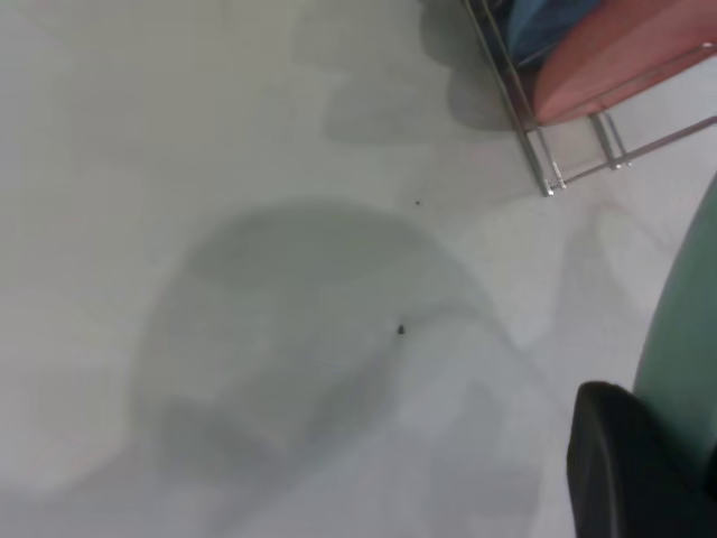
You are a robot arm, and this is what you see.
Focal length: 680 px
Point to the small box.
I can't see the small box here.
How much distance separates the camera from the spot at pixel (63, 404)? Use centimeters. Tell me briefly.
21.1 centimetres or so.
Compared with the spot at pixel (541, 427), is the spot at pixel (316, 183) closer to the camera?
Yep.
